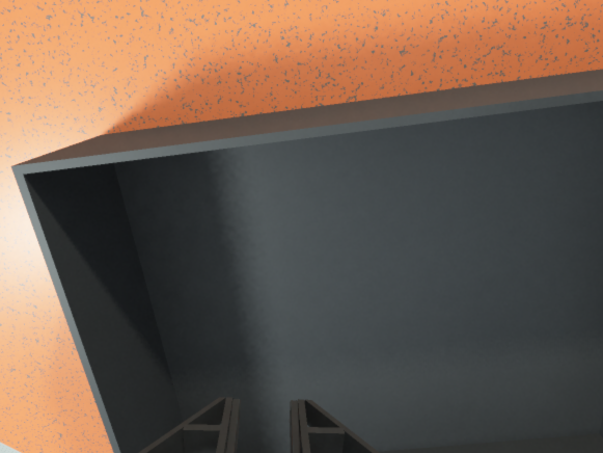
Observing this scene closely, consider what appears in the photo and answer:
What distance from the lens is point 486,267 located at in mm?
266

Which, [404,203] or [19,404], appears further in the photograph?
[19,404]

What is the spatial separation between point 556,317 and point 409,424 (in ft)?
0.404

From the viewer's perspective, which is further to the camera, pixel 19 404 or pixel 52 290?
pixel 19 404

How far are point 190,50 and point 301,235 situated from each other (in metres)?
0.118

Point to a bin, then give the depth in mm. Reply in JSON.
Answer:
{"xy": [380, 286], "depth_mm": 268}

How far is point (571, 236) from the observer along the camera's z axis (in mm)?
260

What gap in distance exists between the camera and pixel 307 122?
17.1 cm

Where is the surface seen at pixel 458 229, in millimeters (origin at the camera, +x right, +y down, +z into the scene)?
(92, 2, 257)

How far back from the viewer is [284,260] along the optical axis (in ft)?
0.854

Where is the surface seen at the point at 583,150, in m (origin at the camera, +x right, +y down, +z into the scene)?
(0.155, -0.042, 0.243)

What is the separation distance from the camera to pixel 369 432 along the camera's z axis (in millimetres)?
309

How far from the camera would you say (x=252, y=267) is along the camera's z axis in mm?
261

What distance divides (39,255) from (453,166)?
0.253 m

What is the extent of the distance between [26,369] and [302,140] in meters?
0.247

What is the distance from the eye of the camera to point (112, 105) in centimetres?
22.9

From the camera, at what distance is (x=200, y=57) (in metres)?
0.222
